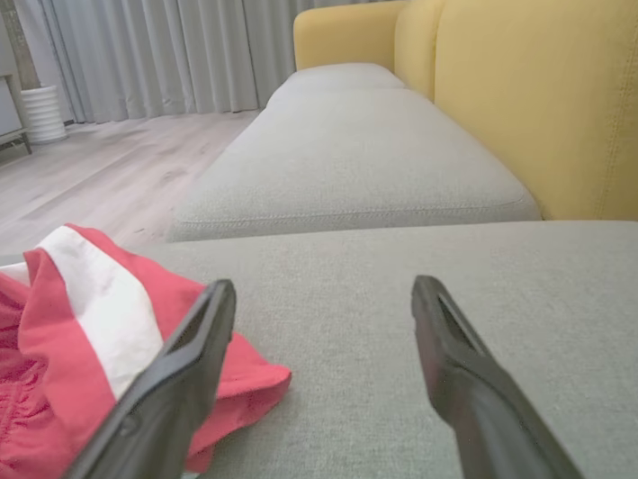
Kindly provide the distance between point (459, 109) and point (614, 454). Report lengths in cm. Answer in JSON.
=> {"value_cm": 110.2}
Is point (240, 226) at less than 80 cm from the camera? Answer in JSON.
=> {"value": true}
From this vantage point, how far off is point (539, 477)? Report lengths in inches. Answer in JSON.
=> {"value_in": 2.3}
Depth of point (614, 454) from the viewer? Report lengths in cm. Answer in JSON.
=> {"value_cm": 19.9}
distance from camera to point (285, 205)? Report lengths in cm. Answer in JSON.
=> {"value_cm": 64.0}
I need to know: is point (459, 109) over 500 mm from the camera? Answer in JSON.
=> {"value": true}
